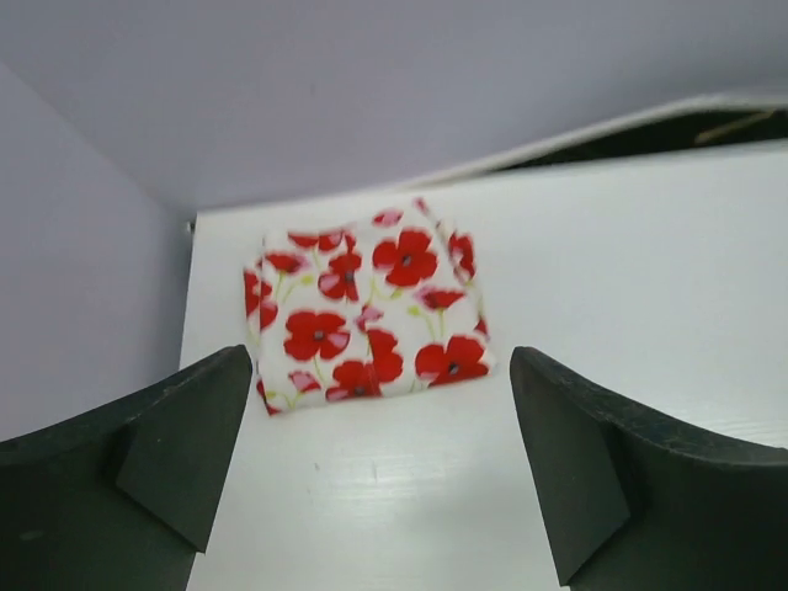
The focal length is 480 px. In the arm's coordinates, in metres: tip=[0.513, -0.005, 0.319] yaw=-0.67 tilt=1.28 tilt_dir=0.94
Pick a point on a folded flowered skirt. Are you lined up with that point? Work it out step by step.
Folded flowered skirt: pixel (363, 308)
Spot straight below the gripper: (427, 439)
Gap right in the image ≈ -0.054 m
Gap up in the image ≈ 0.120 m
Image right, in the arm's axes = (cos(yaw), sin(yaw)) = (cos(-0.67), sin(-0.67)) = (0.784, -0.621)
Image up, in the arm's axes = (-sin(yaw), cos(yaw)) = (0.621, 0.784)
Move = gap right · image right + gap up · image up = -0.054 · (0.784, -0.621) + 0.120 · (0.621, 0.784) = (0.032, 0.128) m
Target = tip + move = (0.513, -0.005) + (0.032, 0.128) = (0.545, 0.123) m
Distance to move = √(0.032² + 0.128²) = 0.132 m
Lined up (within 0.02 m)? 0.132 ≥ 0.02, so no
